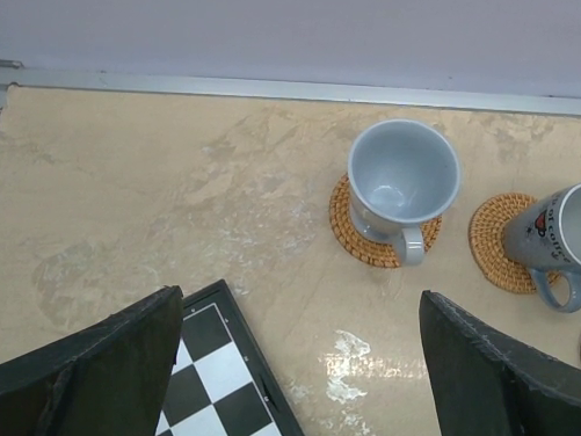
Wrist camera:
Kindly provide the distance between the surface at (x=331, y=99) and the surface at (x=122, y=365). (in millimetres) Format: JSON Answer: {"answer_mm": 423}
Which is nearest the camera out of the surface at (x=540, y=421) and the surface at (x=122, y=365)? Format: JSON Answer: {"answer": "surface at (x=540, y=421)"}
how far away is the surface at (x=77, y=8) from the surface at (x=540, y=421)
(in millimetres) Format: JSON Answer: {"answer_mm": 493}
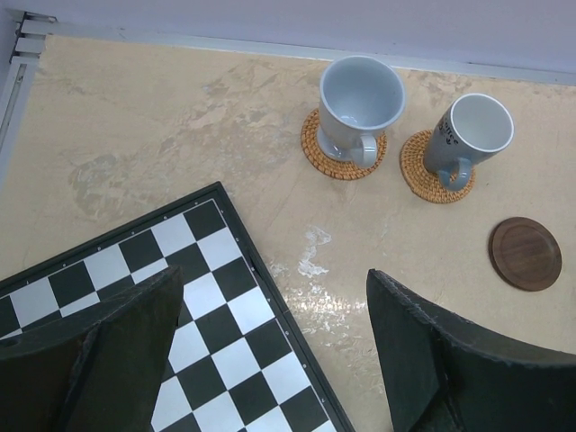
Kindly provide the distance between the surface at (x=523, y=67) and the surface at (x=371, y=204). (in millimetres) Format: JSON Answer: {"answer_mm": 339}
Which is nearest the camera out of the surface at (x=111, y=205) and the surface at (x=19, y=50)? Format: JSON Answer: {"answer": "surface at (x=111, y=205)"}
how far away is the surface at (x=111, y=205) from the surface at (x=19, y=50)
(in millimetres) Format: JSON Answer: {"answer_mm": 269}
